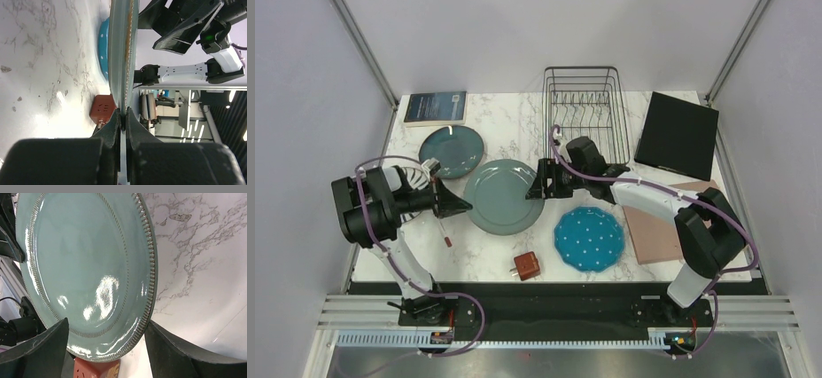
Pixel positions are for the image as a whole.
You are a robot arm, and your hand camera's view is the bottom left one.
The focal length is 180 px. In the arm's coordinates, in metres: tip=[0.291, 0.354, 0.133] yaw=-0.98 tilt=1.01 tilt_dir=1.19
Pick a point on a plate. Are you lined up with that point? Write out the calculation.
Plate: pixel (87, 267)
Going straight down, the gripper lands at: (116, 320)
Offset right in the picture ≈ -0.037 m
Offset up in the picture ≈ 0.050 m
Picture right, in the arm's axes = (cos(yaw), sin(yaw)) = (cos(-0.98), sin(-0.98)) = (0.557, -0.830)
Picture up, in the arm's axes = (-sin(yaw), cos(yaw)) = (0.830, 0.557)
Move = offset right × picture right + offset up × picture up = -0.037 × (0.557, -0.830) + 0.050 × (0.830, 0.557) = (0.021, 0.059) m
Target = tip + move = (0.291, 0.354) + (0.021, 0.059) = (0.312, 0.413) m
Length of the move = √(0.021² + 0.059²) = 0.063 m
Lined up (within 0.02 m)? 0.063 ≥ 0.02, so no
